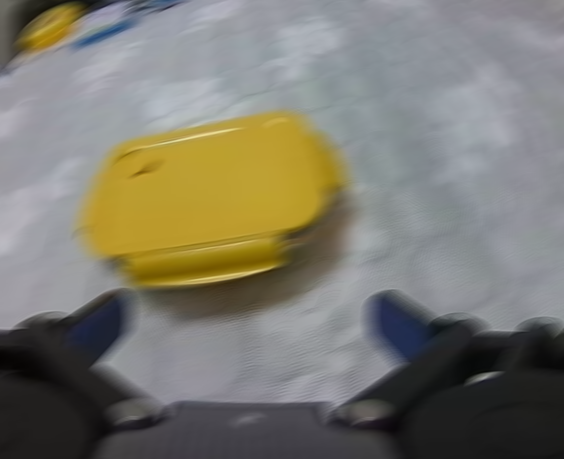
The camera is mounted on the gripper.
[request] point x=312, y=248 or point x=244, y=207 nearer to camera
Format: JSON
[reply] {"estimate": "point x=244, y=207"}
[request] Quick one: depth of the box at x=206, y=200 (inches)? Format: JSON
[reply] {"estimate_in": 12.2}
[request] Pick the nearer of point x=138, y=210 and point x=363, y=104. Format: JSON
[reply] {"estimate": "point x=138, y=210"}
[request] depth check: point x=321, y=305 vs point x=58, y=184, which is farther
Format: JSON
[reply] {"estimate": "point x=58, y=184"}
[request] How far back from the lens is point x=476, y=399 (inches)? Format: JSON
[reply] {"estimate_in": 2.4}
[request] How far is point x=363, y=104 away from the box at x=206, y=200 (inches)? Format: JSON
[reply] {"estimate_in": 10.4}
